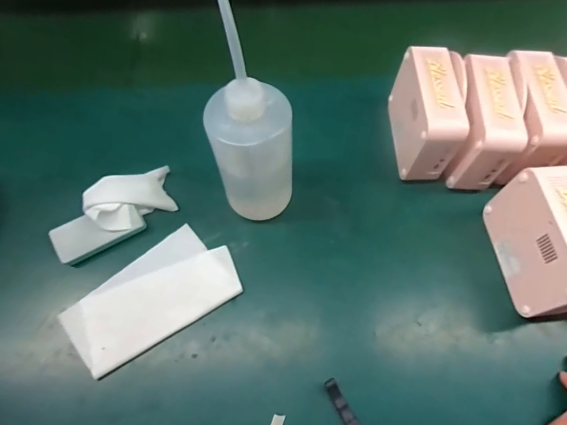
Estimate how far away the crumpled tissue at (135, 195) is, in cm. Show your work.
Edges: (83, 212), (167, 193)
True size ≈ 9.7 cm
Size in pixels = √((167 - 83)² + (212 - 193)²) = 86 px
Focal length ≈ 380 px
Distance from the camera = focal length · true size / size in pixels = 380 · 9.7 / 86 = 42.9 cm
